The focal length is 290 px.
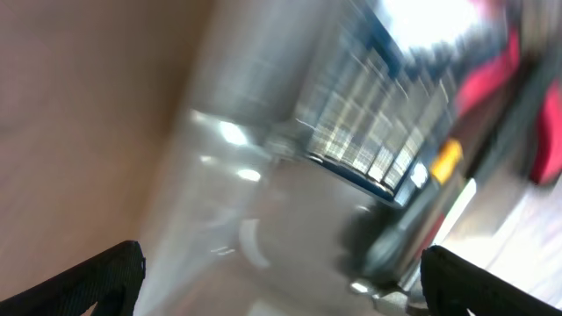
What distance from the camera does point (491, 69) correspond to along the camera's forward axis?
0.182m

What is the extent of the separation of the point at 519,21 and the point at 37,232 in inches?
17.02

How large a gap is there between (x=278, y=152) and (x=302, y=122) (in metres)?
0.029

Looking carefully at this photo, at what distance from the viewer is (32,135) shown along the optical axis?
0.267 meters

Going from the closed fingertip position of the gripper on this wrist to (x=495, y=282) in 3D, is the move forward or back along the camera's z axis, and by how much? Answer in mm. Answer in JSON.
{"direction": "back", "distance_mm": 28}

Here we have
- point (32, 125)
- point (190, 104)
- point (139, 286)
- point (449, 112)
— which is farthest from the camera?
point (32, 125)

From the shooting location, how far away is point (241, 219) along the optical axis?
0.754 feet

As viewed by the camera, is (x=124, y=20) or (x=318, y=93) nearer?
(x=318, y=93)

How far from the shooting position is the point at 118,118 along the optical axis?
9.70 inches

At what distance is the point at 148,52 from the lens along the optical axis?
9.24 inches

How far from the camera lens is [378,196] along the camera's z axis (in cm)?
20.6

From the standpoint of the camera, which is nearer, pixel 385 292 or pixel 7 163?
pixel 385 292

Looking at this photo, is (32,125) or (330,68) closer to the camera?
(330,68)

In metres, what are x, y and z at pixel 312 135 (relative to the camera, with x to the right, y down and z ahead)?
(0.021, -0.017, 0.212)

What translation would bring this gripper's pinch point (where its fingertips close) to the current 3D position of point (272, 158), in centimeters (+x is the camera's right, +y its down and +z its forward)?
(-0.7, -3.4, 12.5)

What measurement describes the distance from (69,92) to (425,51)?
295 millimetres

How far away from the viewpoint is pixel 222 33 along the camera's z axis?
0.221 m

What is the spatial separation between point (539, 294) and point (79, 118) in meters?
0.383

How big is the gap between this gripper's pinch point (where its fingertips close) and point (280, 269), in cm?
14.2

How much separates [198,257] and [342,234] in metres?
0.123

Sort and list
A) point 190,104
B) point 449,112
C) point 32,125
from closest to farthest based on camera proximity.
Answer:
point 449,112, point 190,104, point 32,125

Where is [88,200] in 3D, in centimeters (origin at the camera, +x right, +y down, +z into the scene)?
(-18.0, 3.9, 26.1)

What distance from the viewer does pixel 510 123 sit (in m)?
0.183

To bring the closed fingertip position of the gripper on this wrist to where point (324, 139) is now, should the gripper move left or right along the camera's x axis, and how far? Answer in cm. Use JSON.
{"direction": "right", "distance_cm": 3.1}

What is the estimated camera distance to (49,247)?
275mm

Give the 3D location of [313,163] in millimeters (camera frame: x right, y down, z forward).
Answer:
(23, 4, 214)

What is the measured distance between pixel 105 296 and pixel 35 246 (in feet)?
0.928
